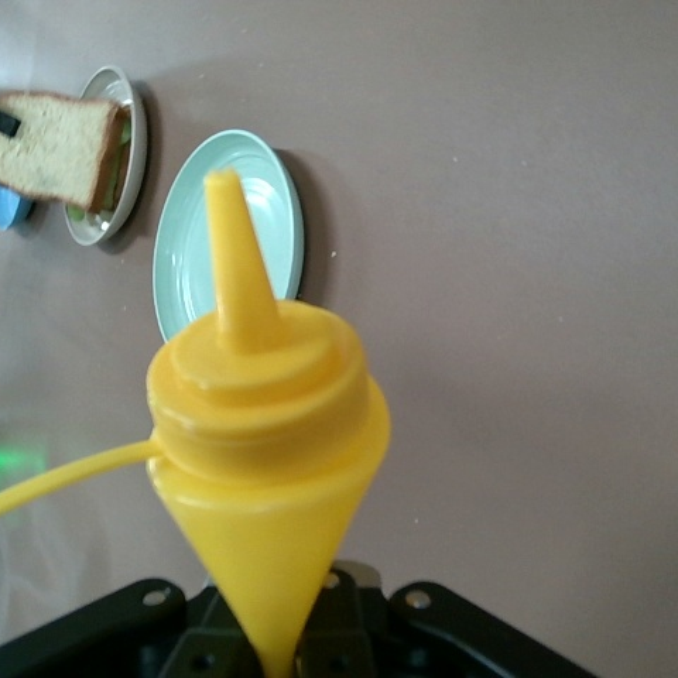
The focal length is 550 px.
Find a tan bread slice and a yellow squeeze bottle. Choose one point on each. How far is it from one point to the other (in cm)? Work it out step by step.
Tan bread slice: at (64, 149), depth: about 59.6 cm
Yellow squeeze bottle: at (271, 415), depth: about 9.3 cm
Gap across the image: about 36.9 cm
Depth gap = 59.6 - 9.3 = 50.3 cm
Straight-line distance = sqrt(gap across the image^2 + depth gap^2) = sqrt(36.9^2 + 50.3^2) = 62.4 cm
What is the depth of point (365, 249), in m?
0.356
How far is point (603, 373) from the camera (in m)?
0.249
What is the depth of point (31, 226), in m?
0.844
